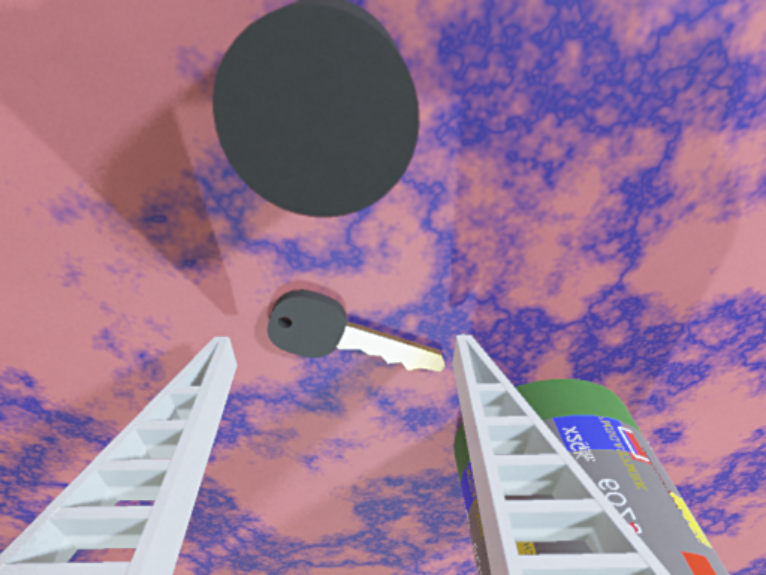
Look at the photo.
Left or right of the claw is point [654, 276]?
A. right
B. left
A
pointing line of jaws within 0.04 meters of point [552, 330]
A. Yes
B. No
B
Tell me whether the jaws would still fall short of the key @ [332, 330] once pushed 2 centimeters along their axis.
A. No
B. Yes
A
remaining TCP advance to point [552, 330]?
1.3 centimeters
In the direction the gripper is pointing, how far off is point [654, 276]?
1.5 centimeters
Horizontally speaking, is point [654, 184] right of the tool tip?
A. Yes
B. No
A
